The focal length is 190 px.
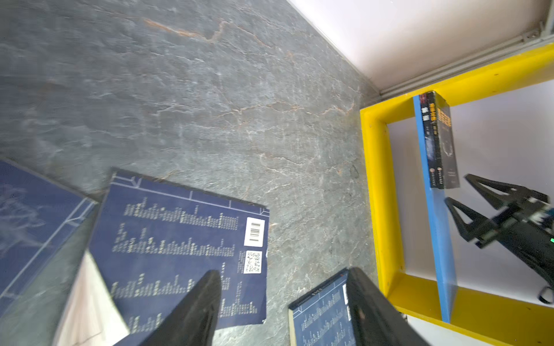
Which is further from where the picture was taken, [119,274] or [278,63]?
[278,63]

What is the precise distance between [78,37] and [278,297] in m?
0.36

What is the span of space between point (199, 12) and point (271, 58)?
125 millimetres

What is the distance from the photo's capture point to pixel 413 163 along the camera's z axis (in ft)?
2.15

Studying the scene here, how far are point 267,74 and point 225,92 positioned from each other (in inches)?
3.75

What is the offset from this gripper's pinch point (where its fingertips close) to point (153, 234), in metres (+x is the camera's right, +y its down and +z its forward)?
(-0.121, 0.007, 0.093)

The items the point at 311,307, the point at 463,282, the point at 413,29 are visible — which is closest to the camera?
the point at 311,307

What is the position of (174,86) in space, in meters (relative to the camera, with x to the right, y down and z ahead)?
(-0.123, -0.090, 0.225)

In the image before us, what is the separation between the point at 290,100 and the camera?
0.36 meters

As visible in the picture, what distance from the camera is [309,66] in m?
0.42

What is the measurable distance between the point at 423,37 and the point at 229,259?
68.4 centimetres

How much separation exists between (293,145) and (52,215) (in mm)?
296

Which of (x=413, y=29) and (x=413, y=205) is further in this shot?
(x=413, y=205)

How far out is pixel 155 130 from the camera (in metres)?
0.21

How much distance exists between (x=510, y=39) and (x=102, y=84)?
89.3 centimetres

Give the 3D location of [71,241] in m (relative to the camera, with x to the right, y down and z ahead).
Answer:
(-0.171, 0.055, 0.159)

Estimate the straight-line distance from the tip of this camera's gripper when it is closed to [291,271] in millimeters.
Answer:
246

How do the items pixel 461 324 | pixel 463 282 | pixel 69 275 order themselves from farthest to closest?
pixel 463 282, pixel 461 324, pixel 69 275

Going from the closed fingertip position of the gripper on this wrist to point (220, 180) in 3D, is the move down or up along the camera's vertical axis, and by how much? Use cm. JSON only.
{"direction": "up", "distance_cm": 3.9}

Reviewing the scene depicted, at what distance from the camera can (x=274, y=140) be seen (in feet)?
1.06

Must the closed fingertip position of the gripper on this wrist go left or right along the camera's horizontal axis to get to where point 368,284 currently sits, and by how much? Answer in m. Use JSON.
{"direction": "right", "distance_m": 0.035}

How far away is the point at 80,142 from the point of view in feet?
0.55

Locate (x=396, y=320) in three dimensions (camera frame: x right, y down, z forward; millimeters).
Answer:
(36, 44, 61)

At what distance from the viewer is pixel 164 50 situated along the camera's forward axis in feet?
0.73

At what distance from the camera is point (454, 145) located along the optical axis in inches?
23.08

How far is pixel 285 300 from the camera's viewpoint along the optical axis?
30.3 centimetres

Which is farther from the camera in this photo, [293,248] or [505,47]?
[505,47]
